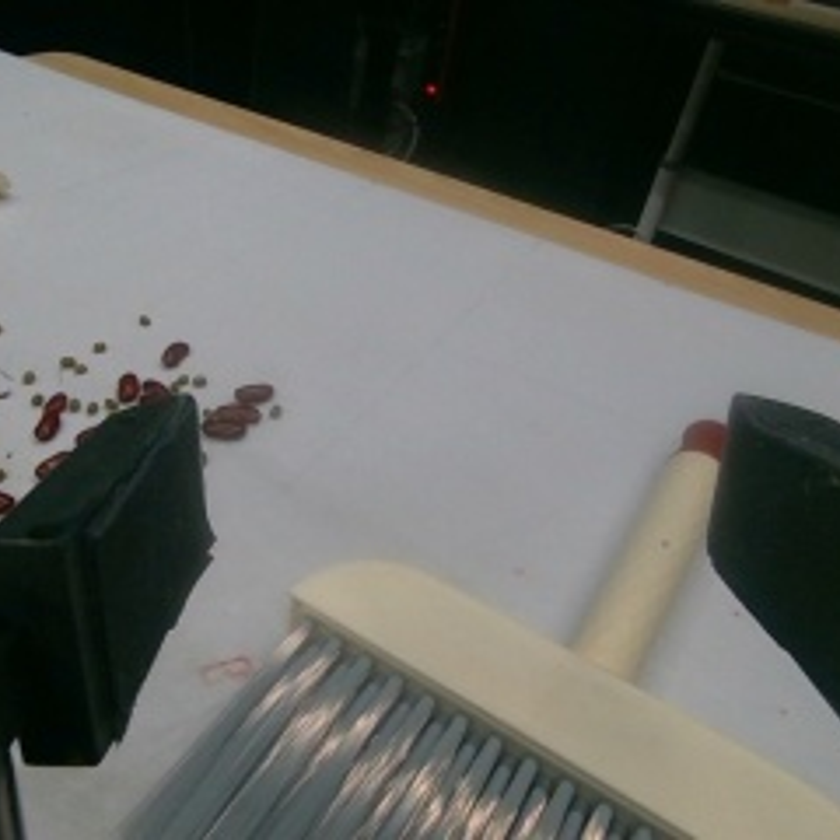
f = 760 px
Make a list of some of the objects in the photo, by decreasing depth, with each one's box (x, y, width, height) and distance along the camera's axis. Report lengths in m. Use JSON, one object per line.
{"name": "red kidney bean", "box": [210, 402, 52, 25], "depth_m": 0.296}
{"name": "red kidney bean", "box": [203, 416, 45, 25], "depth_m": 0.286}

